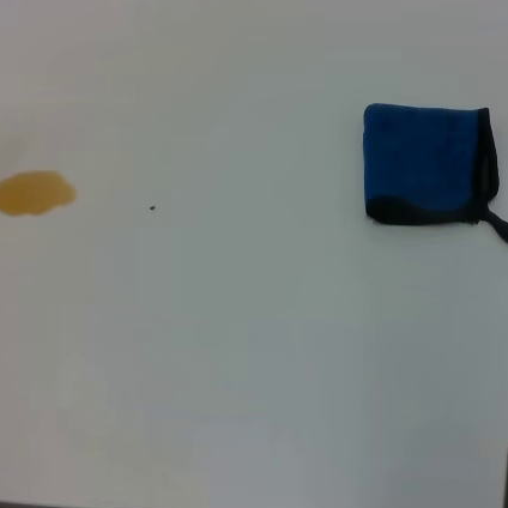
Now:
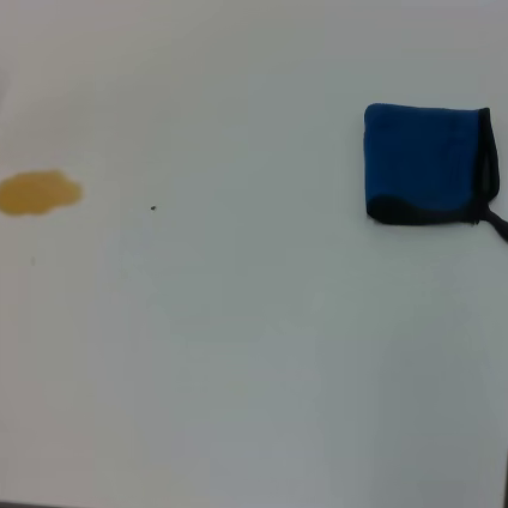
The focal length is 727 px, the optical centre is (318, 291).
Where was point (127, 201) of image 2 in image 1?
[126, 202]
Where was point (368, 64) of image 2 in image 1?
[367, 64]
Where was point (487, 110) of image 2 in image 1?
[486, 110]
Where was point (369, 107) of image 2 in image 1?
[368, 107]
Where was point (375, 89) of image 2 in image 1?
[374, 89]
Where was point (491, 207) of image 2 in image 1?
[491, 208]
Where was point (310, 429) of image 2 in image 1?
[309, 429]
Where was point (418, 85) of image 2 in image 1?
[417, 86]
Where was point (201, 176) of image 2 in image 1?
[200, 176]
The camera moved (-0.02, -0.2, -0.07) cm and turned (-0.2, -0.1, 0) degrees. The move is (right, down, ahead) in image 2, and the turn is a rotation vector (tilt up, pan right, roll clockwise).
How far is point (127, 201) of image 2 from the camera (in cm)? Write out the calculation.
In image 1: (126, 202)
Lens distortion: small
Without the rotation = (126, 202) rotated by (0.2, 0.1, 0) degrees = (127, 199)
Disparity in y = 199 - 201 = -2 px, too small to triangulate
Depth by eye ≈ 59.2 cm
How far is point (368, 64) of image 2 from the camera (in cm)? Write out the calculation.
In image 1: (367, 64)
Lens distortion: small
Without the rotation = (367, 64) rotated by (0.2, 0.1, 0) degrees = (368, 61)
Disparity in y = 61 - 64 = -3 px, too small to triangulate
Depth by eye ≈ 68.0 cm
